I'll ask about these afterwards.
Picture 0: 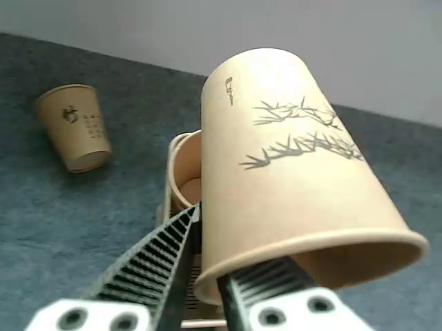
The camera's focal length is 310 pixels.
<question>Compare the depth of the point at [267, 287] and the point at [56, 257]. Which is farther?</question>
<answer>The point at [56, 257]</answer>
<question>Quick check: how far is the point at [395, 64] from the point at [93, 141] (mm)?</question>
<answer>450 mm</answer>
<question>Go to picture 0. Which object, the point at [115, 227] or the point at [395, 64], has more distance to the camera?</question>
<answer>The point at [395, 64]</answer>
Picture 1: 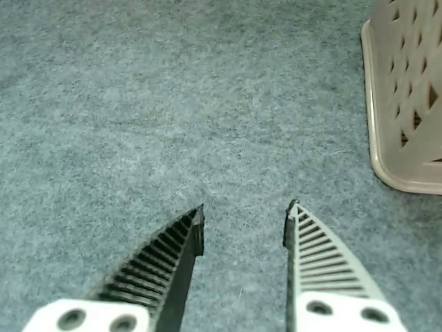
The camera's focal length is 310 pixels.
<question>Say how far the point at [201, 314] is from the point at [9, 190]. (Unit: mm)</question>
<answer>149 mm</answer>
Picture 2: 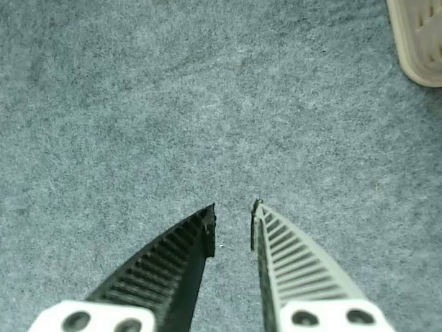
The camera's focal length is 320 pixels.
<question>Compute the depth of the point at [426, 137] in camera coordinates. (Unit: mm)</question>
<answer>173 mm</answer>
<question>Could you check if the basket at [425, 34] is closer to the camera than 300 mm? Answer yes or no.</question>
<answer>Yes</answer>
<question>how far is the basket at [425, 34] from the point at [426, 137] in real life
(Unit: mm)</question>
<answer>56 mm</answer>
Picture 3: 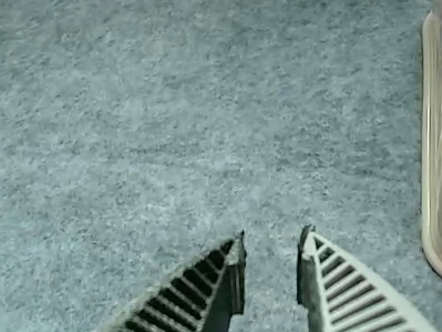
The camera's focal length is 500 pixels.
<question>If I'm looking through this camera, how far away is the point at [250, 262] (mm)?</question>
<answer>198 mm</answer>
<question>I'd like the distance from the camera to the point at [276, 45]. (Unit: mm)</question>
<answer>261 mm</answer>
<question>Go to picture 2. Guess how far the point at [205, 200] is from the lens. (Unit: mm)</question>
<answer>219 mm</answer>
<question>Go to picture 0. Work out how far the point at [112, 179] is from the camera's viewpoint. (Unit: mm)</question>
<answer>400 mm</answer>
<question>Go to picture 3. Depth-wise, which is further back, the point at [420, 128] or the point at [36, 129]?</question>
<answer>The point at [36, 129]</answer>
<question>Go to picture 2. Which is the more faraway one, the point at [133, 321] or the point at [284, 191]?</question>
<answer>The point at [284, 191]</answer>
